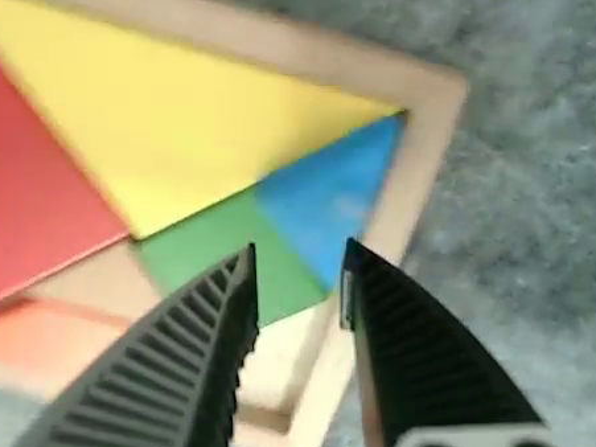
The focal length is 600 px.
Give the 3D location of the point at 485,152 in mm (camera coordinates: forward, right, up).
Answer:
(141, 45, 17)

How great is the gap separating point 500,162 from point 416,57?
0.109 feet

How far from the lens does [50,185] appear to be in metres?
0.14

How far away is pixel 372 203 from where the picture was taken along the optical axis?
141 millimetres

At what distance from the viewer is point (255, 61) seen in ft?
0.41

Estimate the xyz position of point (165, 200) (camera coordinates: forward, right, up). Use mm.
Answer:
(144, -32, 6)

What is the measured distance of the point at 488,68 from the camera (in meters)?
0.13

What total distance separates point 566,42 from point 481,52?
18mm

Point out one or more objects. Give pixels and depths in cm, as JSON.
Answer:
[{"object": "yellow triangle", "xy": [161, 117], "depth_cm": 13.4}, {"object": "wooden tray", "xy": [428, 117], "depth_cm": 12.9}]

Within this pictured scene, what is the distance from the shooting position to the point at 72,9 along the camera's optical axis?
0.12m

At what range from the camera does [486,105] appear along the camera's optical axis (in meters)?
0.14

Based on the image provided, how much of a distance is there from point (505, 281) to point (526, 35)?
0.06 metres

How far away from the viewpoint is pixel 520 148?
0.458 ft

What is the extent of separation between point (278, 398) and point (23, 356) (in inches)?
2.90

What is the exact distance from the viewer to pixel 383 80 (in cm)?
12.6

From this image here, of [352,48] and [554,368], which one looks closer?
[352,48]

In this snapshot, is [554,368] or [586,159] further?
[554,368]
